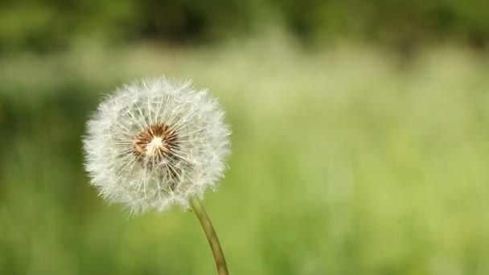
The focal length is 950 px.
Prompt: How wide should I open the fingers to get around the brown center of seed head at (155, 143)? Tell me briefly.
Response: About 14 mm, judging by the image.

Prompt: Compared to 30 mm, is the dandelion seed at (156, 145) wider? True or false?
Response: true

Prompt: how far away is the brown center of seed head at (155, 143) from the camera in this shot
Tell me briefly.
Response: 285 mm, roughly.

